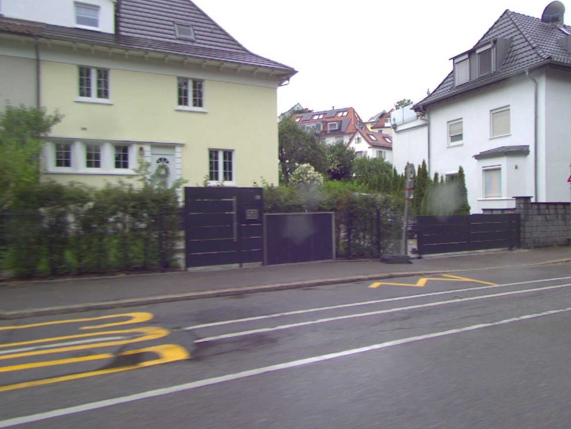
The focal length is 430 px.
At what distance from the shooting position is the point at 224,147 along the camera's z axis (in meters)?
18.9

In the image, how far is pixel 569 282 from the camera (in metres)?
8.46

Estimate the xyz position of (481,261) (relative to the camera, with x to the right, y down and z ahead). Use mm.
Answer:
(5511, 1255, 11757)

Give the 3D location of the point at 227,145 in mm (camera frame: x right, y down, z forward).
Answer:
(-2497, -2882, 18905)

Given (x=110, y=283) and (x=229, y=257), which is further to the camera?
(x=229, y=257)

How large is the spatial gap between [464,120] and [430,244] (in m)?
12.0

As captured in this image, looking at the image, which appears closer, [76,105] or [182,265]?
[182,265]

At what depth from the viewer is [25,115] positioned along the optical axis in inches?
550

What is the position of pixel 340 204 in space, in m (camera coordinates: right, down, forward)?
(1.52, -0.27, 11.77)

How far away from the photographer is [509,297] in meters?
7.13

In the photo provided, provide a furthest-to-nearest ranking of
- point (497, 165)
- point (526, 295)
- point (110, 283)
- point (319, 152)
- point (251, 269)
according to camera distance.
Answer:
1. point (319, 152)
2. point (497, 165)
3. point (251, 269)
4. point (110, 283)
5. point (526, 295)

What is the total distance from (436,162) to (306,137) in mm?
8605

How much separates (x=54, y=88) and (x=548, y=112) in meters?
20.2

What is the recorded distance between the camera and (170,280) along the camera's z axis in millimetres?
8256

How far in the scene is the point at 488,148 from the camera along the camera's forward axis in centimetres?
2072

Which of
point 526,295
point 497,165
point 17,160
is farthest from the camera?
point 497,165

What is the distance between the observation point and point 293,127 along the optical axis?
1136 inches

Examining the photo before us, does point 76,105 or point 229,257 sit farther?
point 76,105

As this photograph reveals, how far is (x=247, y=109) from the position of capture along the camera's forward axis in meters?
19.2

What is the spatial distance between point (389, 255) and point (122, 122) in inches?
461

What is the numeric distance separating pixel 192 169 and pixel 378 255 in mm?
9592

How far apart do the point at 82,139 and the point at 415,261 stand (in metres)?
13.1

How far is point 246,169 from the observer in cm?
1921
